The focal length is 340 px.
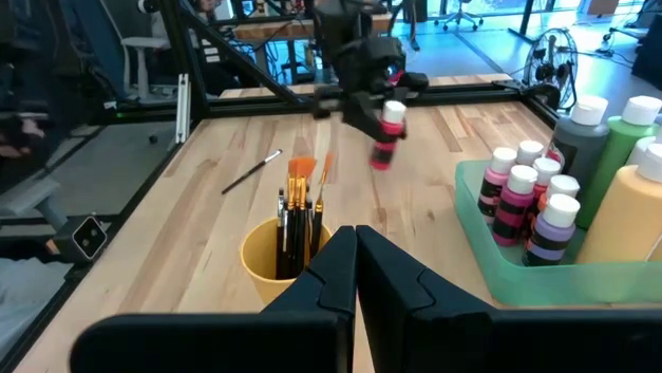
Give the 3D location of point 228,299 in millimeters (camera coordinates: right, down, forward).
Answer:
(-114, 126, 381)

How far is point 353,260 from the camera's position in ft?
0.261

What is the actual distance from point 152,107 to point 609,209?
2.886 ft

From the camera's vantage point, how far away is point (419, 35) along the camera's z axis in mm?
4345

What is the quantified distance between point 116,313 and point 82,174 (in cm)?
232.9

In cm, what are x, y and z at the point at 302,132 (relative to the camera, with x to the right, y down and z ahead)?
(-5.8, -11.1, 70.2)

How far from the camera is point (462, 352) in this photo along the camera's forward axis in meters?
0.044

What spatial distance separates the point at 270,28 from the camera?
5.273ft

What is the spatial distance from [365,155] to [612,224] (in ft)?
1.218

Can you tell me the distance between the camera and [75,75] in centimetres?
70.0

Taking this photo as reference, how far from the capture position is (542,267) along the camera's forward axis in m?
0.303

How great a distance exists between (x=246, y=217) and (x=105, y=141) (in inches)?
106.16

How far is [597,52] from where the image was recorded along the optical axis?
337.6 centimetres

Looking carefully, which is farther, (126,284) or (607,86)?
(607,86)

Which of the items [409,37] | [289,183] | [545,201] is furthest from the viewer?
[409,37]

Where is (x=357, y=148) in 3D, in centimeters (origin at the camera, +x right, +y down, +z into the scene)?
(4.9, -7.1, 63.4)

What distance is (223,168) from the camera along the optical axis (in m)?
0.606

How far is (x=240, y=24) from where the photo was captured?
1.667 m

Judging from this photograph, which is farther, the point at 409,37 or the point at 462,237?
the point at 409,37

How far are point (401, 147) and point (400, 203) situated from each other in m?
0.162

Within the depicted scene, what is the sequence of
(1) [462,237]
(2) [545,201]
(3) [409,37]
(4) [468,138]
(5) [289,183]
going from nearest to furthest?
1. (5) [289,183]
2. (2) [545,201]
3. (1) [462,237]
4. (4) [468,138]
5. (3) [409,37]

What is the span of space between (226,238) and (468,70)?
3285mm

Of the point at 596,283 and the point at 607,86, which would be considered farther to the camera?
the point at 607,86
